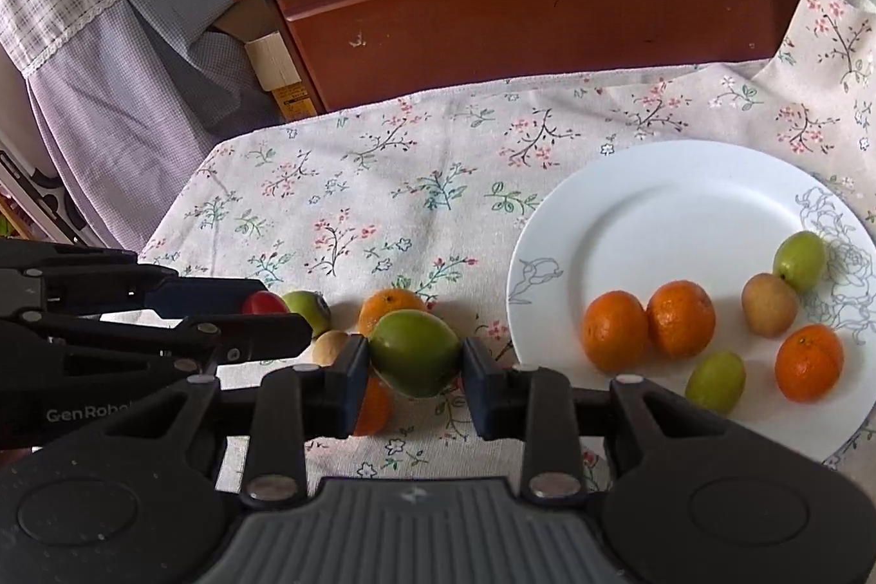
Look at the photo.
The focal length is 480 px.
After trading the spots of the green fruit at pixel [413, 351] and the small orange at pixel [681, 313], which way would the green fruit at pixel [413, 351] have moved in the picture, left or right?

right

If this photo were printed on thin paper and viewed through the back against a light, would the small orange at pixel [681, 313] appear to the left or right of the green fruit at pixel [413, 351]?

left

